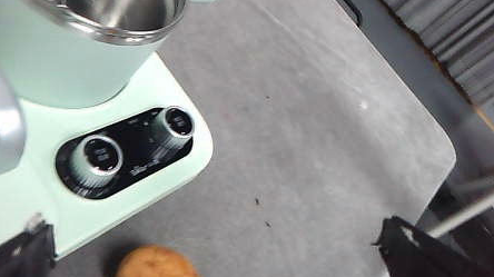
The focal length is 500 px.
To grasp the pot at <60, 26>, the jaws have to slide left.
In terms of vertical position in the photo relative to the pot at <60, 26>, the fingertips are further down.
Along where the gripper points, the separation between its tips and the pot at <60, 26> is 21 centimeters.
